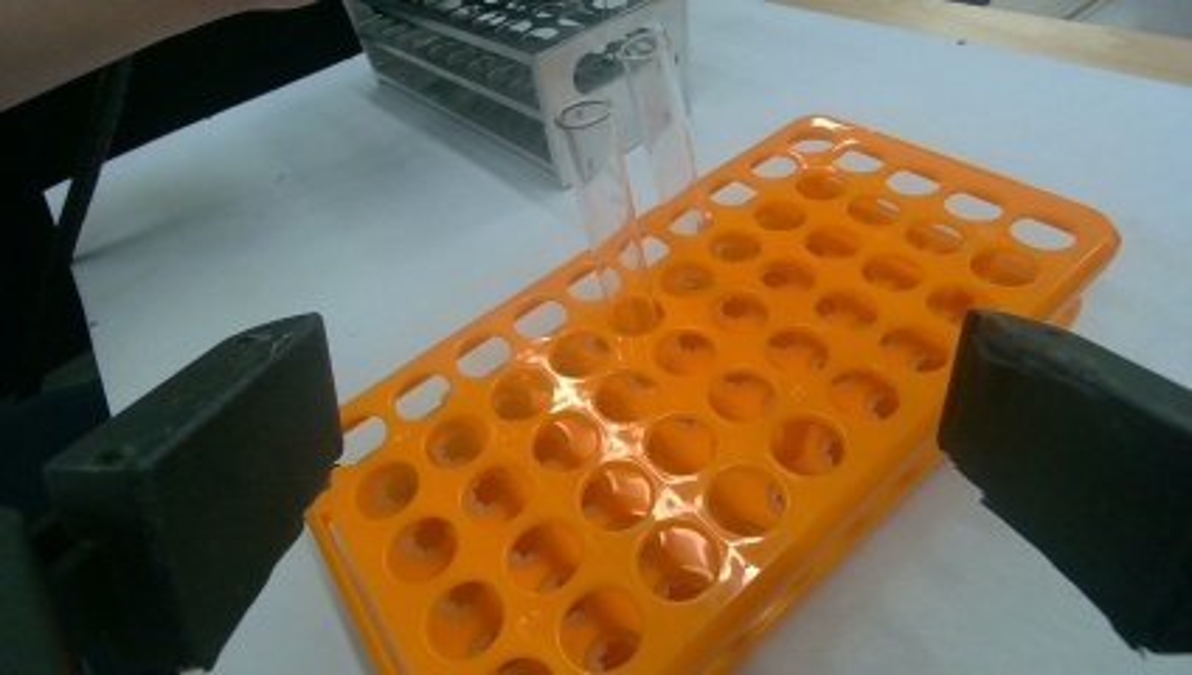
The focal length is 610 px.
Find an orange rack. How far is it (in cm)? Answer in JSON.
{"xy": [614, 485], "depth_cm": 15.9}
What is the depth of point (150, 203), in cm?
40.4
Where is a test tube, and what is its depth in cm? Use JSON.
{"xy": [586, 122], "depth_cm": 14.6}
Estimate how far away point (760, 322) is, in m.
0.190
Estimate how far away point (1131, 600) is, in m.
0.065
